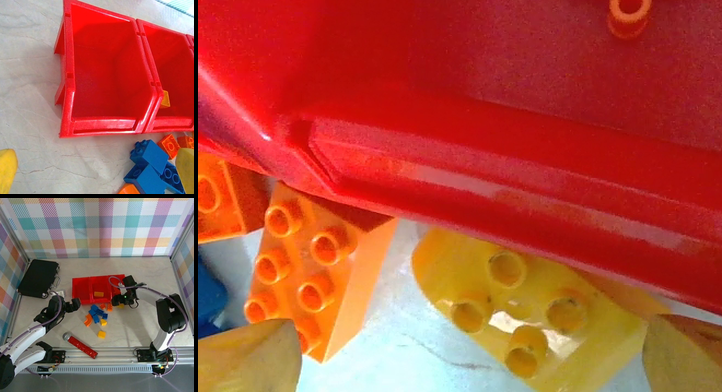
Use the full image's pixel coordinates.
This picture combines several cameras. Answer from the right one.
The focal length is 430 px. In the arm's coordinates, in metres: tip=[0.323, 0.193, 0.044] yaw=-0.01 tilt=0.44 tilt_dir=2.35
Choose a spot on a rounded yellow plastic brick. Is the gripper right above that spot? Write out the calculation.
Rounded yellow plastic brick: pixel (529, 326)
Going straight down, the gripper lands at: (484, 319)
Error right in the image ≈ 0.010 m
Error up in the image ≈ -0.001 m
Image right, in the arm's axes = (cos(yaw), sin(yaw)) = (cos(-0.01), sin(-0.01)) = (1.000, -0.010)
Image up, in the arm's axes = (-sin(yaw), cos(yaw)) = (0.010, 1.000)
Move = error right × image right + error up × image up = 0.010 × (1.000, -0.010) + (-0.001) × (0.010, 1.000) = (0.010, -0.001) m
Goal = tip + move = (0.323, 0.193) + (0.010, -0.001) = (0.333, 0.192) m
Length of the move = √(0.010² + (-0.001)²) = 0.010 m
Lined up (within 0.02 m)? 0.010 < 0.02, so yes
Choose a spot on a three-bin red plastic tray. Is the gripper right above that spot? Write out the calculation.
Three-bin red plastic tray: pixel (480, 167)
Going straight down, the gripper lands at: (484, 319)
Error right in the image ≈ 0.007 m
Error up in the image ≈ 0.039 m
Image right, in the arm's axes = (cos(yaw), sin(yaw)) = (cos(-0.01), sin(-0.01)) = (1.000, -0.010)
Image up, in the arm's axes = (-sin(yaw), cos(yaw)) = (0.010, 1.000)
Move = error right × image right + error up × image up = 0.007 × (1.000, -0.010) + 0.039 × (0.010, 1.000) = (0.007, 0.039) m
Goal = tip + move = (0.323, 0.193) + (0.007, 0.039) = (0.330, 0.232) m
Length of the move = √(0.007² + 0.039²) = 0.040 m
Lined up (within 0.02 m)? 0.040 ≥ 0.02, so no
